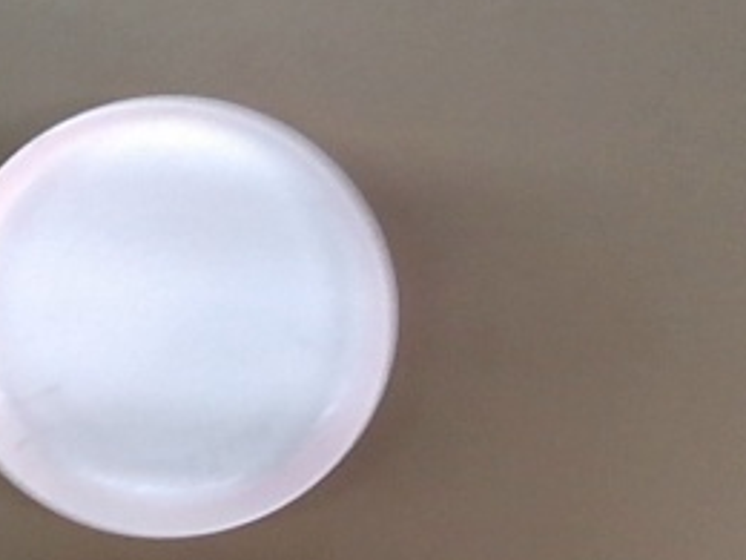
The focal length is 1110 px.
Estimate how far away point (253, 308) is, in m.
0.472
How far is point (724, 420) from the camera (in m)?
0.509
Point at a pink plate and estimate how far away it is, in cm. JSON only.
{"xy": [167, 317], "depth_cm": 47.0}
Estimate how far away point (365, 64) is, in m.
0.446
